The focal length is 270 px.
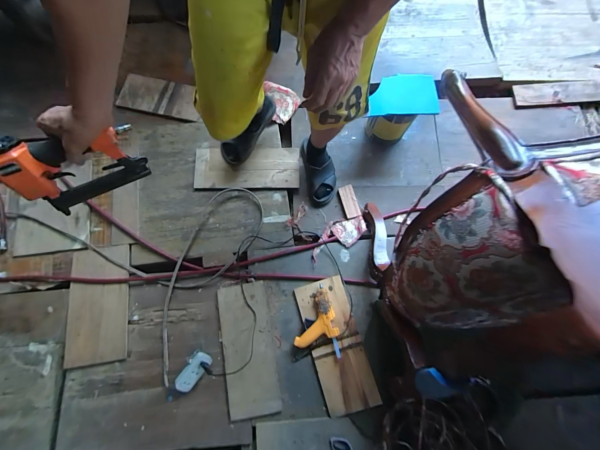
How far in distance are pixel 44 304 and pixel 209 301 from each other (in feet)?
1.905

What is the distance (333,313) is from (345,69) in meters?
0.712

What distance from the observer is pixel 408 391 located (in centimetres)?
65.4

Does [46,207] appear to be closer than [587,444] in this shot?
No

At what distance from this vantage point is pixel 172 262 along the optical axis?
991mm

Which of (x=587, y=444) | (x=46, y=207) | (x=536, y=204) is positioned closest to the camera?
(x=536, y=204)

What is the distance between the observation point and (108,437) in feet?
2.842

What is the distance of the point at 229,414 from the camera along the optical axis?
85.9 cm

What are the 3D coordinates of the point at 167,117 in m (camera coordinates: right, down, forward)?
(-0.557, -0.449, 1.130)

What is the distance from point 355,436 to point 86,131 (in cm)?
102.4

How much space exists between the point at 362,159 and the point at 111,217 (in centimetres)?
100.6

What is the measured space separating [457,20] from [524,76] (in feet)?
1.357

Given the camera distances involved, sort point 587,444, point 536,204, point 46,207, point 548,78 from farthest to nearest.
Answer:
point 548,78 → point 46,207 → point 587,444 → point 536,204

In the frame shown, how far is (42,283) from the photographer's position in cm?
101.5

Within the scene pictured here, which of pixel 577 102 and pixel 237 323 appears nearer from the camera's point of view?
pixel 237 323

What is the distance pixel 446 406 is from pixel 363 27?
0.991 metres

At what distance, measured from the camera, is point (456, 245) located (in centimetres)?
50.3

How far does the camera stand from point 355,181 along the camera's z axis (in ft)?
3.506

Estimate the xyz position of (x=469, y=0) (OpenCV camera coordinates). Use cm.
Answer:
(83.7, -110.9, 133.0)

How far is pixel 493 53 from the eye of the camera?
1.215m

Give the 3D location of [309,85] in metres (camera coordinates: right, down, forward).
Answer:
(0.017, -0.247, 0.477)

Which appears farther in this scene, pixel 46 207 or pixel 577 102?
pixel 577 102

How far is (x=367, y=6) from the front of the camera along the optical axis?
0.379m
